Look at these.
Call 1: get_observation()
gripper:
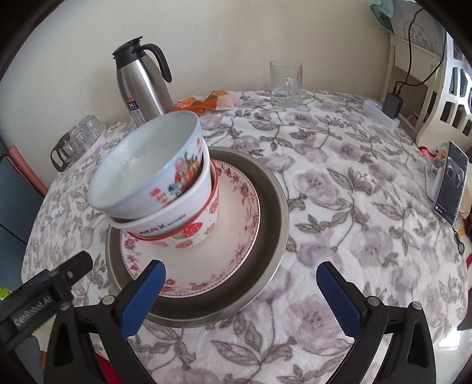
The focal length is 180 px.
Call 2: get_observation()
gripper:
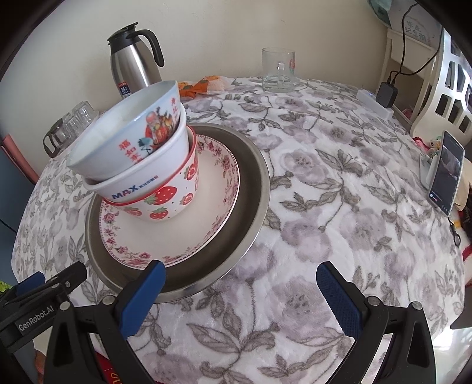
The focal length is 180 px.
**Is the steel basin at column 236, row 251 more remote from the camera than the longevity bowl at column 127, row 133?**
Yes

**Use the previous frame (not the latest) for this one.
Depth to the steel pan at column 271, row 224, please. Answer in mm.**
181 mm

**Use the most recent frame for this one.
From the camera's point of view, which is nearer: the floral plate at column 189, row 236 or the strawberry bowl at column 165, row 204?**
The strawberry bowl

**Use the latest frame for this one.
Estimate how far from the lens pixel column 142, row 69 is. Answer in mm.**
312 mm

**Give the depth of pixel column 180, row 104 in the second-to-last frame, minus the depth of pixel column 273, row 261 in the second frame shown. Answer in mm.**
215 mm

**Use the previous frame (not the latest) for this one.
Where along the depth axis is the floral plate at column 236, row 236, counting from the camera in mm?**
200 mm

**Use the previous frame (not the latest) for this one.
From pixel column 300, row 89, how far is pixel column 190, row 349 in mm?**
545 mm

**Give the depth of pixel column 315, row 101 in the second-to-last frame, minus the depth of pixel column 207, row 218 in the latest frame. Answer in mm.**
219 mm

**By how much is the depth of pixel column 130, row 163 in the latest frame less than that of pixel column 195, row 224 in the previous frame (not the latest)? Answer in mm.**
49 mm

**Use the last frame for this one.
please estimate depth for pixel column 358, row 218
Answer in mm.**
204 mm

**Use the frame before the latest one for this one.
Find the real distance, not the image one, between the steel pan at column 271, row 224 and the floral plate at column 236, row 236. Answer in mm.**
44 mm

